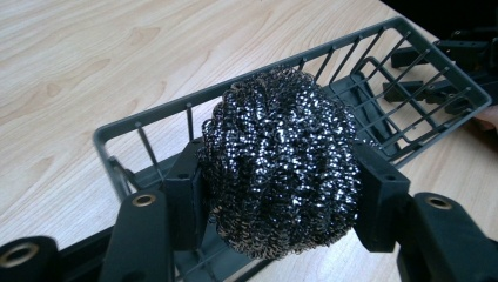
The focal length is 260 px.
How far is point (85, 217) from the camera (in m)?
0.190
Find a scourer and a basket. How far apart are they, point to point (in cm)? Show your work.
Scourer: at (278, 167), depth ≈ 7.1 cm
Basket: at (406, 115), depth ≈ 29.7 cm
Gap in the image plane ≈ 18.0 cm
Depth gap = 29.7 - 7.1 = 22.6 cm
Total distance = √(gap in the image plane² + depth gap²) = √(18.0² + 22.6²) = 28.9 cm
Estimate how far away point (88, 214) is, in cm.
19.2
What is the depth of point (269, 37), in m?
0.311
